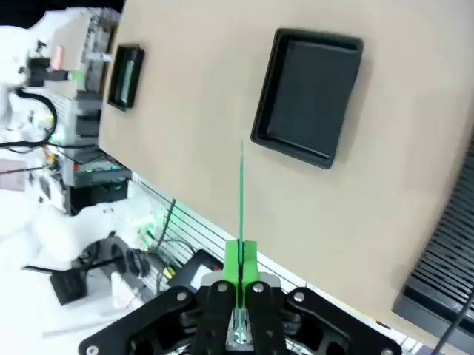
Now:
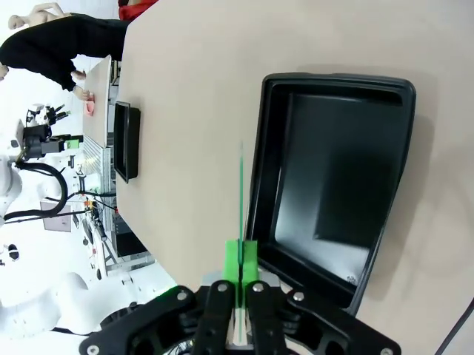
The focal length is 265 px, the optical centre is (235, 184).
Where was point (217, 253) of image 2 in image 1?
[218, 155]
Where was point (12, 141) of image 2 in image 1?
[21, 68]
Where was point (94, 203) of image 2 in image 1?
[56, 155]
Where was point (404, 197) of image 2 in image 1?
[355, 100]
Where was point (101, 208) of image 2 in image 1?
[62, 160]
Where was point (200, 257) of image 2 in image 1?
[199, 162]
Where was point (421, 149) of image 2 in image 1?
[365, 75]
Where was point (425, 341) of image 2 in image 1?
[377, 190]
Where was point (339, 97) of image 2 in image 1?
[320, 46]
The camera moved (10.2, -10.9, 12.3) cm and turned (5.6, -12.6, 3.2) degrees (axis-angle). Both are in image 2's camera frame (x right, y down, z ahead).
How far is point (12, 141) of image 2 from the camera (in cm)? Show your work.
Same point in image 1: (21, 68)
Lens distortion: too large to triangulate
Estimated depth ≈ 49.1 cm
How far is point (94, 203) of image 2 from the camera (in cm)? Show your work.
Same point in image 1: (56, 155)
Lens distortion: too large to triangulate
Estimated depth ≈ 173.7 cm
